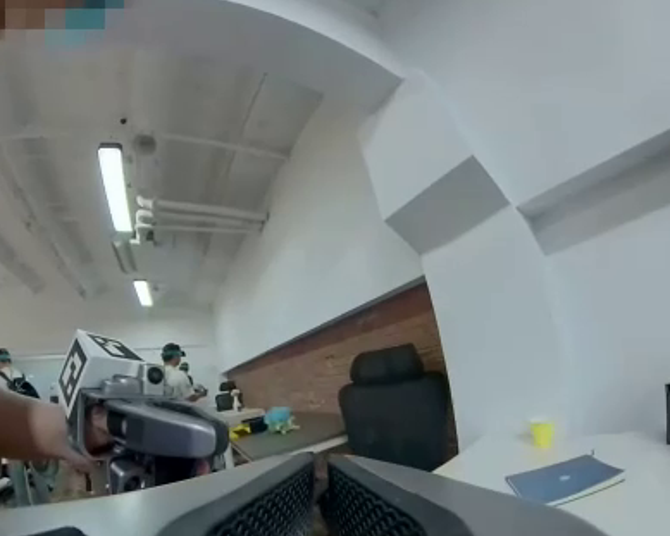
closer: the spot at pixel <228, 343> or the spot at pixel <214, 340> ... spot at pixel <228, 343>
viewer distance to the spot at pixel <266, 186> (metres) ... 2.7
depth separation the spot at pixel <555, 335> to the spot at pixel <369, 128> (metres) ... 0.5
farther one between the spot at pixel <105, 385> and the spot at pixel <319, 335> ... spot at pixel <319, 335>
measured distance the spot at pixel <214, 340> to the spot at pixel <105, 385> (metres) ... 5.0
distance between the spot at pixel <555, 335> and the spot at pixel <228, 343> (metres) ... 4.1
